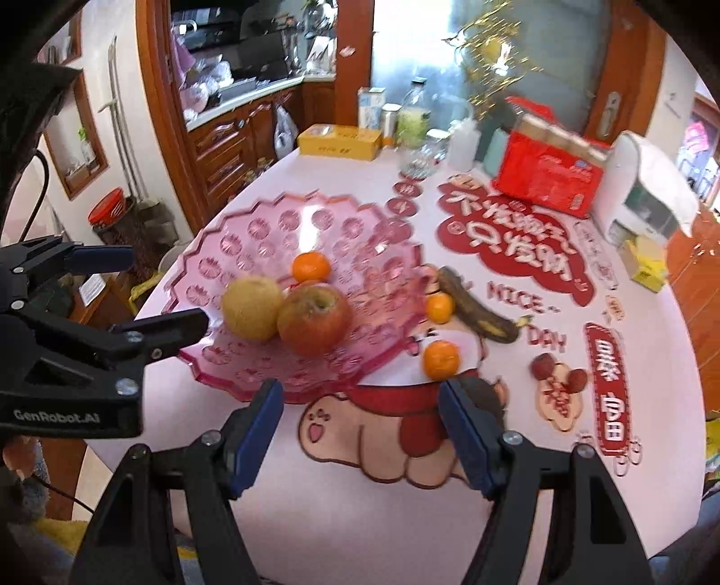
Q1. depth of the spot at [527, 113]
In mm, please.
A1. 367

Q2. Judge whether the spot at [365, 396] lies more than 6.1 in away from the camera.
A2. Yes.

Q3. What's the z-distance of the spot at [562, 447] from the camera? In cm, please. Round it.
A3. 22

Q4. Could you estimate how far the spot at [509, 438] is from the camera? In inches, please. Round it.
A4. 3

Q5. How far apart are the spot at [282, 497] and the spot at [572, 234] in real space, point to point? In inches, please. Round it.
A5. 27

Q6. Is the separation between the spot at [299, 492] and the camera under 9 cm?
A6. No.

